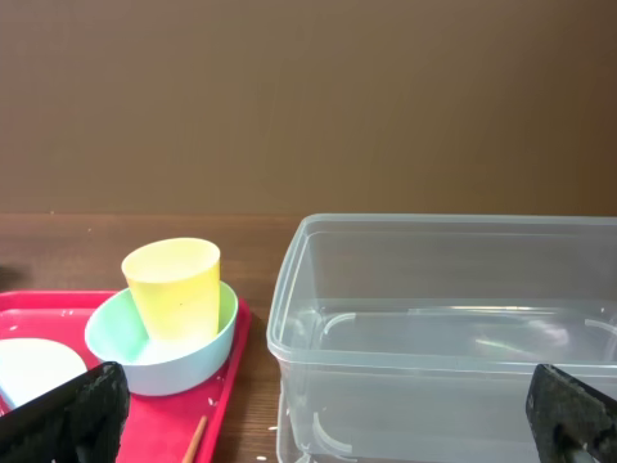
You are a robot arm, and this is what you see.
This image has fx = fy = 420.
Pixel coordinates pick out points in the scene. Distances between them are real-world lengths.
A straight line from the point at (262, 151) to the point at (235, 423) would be 388 mm long.
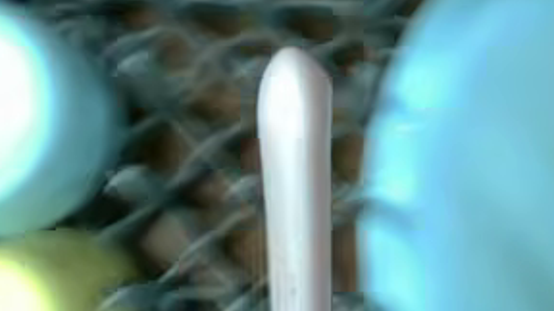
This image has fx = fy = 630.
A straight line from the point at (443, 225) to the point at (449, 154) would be 34 mm long.
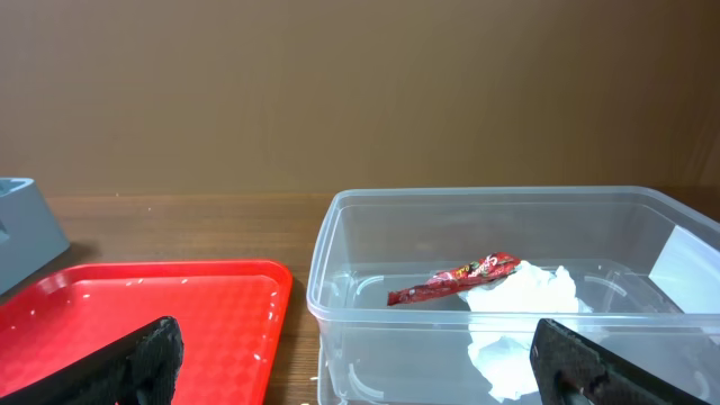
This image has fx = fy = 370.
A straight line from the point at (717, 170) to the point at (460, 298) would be 529 mm long.
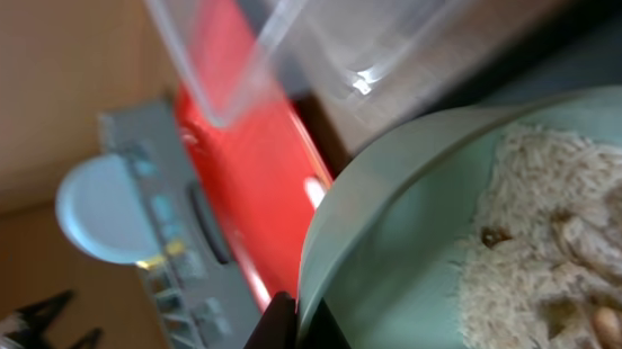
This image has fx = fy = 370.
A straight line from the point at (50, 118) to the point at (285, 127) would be 718 mm long.
